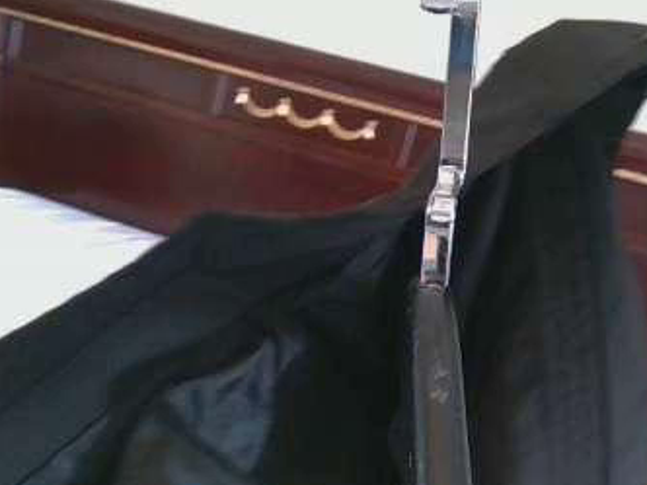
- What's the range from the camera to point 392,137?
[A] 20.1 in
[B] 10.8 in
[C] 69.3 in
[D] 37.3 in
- C
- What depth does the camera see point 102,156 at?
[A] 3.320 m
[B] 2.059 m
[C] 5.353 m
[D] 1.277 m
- B
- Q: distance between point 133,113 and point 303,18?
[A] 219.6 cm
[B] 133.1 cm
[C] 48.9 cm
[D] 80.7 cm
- C
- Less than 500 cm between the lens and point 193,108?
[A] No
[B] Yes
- B
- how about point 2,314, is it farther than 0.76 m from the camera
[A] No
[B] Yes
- B
